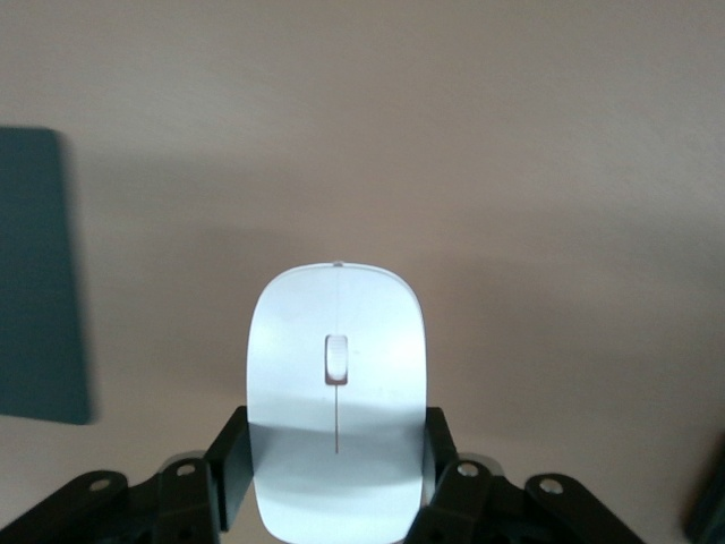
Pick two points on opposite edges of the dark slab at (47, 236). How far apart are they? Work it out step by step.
Real size ≈ 20.8 cm
Edges: (47, 129), (47, 421)
Apparent size = 421 - 129 = 292 px
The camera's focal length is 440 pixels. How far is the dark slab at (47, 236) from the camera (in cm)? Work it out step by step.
Depth = focal length · real size / apparent size = 440 · 20.8 / 292 = 31.3 cm
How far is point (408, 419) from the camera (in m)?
0.141
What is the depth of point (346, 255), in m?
0.267
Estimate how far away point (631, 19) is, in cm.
22.1
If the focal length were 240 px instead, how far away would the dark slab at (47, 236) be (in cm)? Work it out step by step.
Depth = focal length · real size / apparent size = 240 · 20.8 / 292 = 17.1 cm
